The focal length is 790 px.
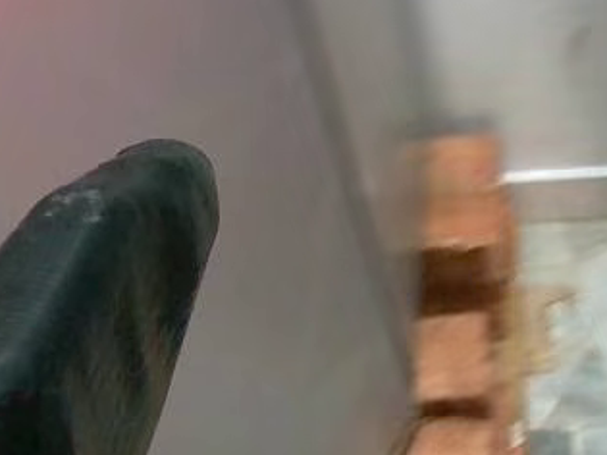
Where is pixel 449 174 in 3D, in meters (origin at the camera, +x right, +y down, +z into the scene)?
(0.180, -0.065, 0.957)

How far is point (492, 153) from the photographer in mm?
968

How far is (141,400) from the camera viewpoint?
0.084 m

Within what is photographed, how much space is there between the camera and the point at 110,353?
74 millimetres

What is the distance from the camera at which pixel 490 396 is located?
2.554 feet

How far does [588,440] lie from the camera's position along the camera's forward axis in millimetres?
894

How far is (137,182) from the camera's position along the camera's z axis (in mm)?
85

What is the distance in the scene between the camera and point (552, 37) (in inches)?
36.00

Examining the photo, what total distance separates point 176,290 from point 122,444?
0.058 ft

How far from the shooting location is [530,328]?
1.014 m

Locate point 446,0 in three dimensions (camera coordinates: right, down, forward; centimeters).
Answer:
(16.8, -27.1, 90.6)

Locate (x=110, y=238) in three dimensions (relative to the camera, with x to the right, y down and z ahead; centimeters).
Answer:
(-1.7, 0.1, 7.5)

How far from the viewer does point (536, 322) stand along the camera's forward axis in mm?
1017
